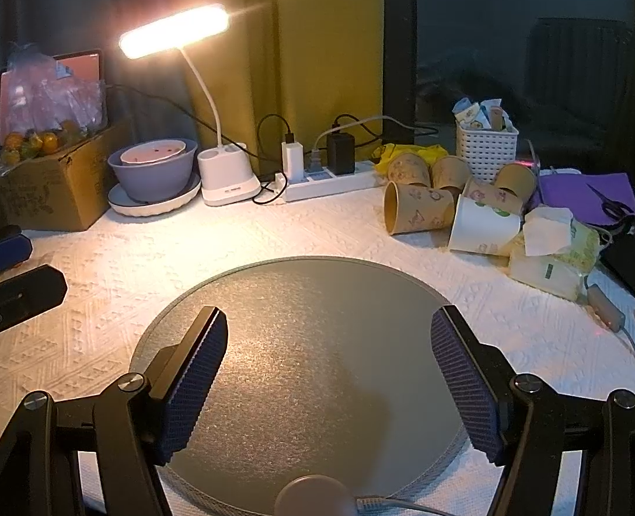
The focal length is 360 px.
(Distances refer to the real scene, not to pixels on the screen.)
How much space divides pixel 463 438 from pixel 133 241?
1.586 ft

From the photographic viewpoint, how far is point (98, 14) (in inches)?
18.92

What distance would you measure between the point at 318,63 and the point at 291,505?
0.590 meters

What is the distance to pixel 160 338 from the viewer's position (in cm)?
32.7

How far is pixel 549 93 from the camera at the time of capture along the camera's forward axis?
677mm

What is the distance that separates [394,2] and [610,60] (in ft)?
2.344

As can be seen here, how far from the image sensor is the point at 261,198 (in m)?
0.602

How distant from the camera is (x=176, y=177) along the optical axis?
0.556 m

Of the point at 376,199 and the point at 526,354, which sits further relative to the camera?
the point at 376,199

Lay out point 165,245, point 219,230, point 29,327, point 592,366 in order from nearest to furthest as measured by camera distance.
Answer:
point 592,366 < point 29,327 < point 165,245 < point 219,230

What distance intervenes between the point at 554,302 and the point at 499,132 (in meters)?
0.305

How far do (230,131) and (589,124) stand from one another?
952 mm

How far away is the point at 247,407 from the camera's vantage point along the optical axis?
264 millimetres

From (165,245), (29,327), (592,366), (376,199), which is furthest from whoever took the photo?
(376,199)

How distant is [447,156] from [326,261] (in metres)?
0.279

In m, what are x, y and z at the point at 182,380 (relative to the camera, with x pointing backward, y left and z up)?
(-0.081, 0.033, -0.031)

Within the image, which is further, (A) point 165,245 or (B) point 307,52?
(B) point 307,52

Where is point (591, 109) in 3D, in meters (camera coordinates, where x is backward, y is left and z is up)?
(-0.726, -0.773, 0.392)

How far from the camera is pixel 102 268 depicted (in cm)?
42.5

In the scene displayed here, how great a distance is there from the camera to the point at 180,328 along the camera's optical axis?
34.0cm

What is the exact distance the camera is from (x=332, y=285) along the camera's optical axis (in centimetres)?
39.5

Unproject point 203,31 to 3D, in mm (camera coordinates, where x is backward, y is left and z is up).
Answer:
(-390, 156, 295)
